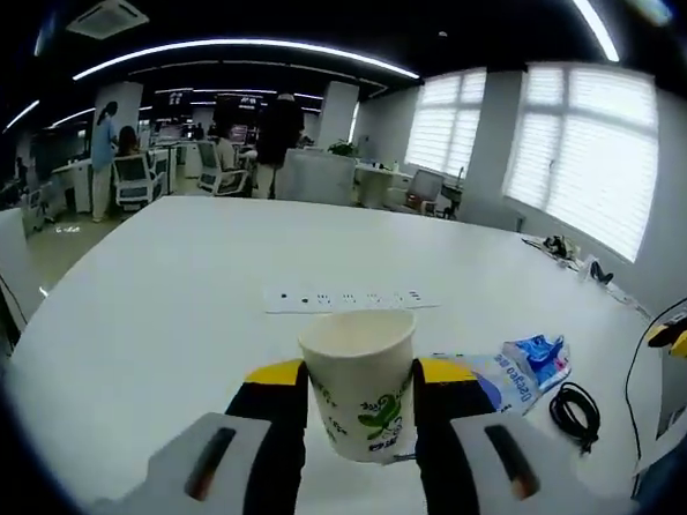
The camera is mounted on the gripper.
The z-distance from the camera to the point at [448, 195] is 270 cm.
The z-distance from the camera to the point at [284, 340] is 28 cm.
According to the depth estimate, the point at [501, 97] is 202 cm from the camera.
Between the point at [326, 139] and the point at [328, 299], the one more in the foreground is the point at [328, 299].
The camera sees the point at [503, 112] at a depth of 205 cm.
